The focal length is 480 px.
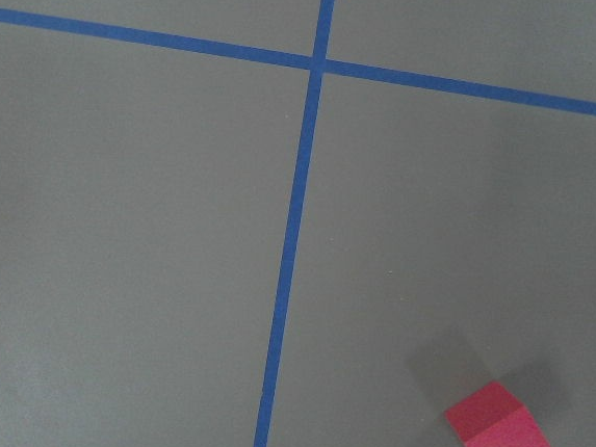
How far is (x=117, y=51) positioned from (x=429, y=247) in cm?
28.0

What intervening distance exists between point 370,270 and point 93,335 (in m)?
0.219

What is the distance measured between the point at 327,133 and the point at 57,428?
30.8 cm

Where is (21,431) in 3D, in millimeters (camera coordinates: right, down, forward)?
(-214, 162, 374)

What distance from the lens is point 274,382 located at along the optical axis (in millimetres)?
374

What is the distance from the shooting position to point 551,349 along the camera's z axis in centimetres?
37.5

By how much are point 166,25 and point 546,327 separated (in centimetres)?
37.2

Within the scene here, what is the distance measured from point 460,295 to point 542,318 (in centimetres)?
6.7

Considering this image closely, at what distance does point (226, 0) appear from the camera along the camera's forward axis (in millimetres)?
362

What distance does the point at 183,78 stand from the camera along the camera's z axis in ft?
1.195

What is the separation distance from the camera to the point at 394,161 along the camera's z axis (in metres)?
0.368

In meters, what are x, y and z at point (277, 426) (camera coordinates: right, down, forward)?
(-0.016, 0.158, 0.376)

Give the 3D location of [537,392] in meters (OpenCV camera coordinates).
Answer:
(0.187, 0.132, 0.376)

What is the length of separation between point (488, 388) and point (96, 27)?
405mm

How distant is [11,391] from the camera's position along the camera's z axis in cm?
37.3

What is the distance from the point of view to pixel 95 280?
1.213 feet

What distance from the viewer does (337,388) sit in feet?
1.230

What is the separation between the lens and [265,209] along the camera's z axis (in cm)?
36.9
